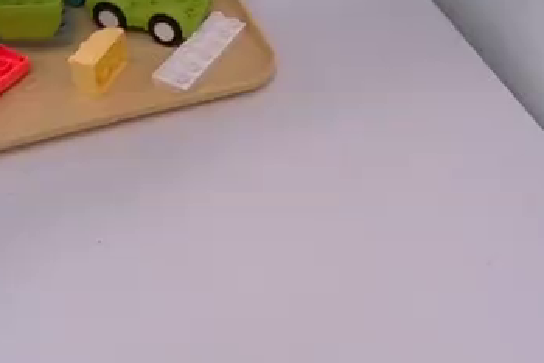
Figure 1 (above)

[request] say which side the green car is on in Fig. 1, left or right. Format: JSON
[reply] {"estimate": "left"}
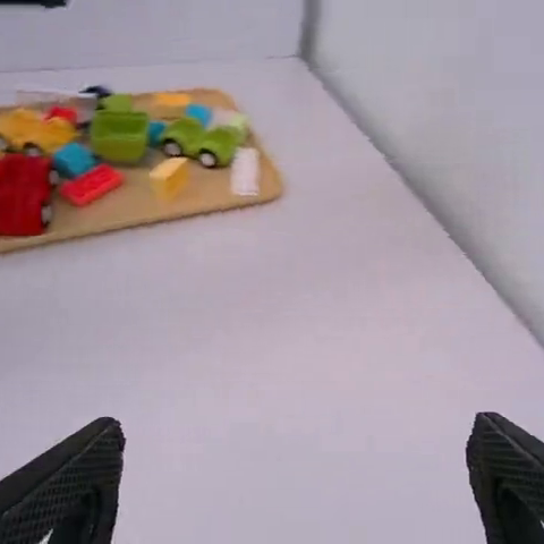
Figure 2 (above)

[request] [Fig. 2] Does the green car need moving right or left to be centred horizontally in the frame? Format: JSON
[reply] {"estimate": "right"}
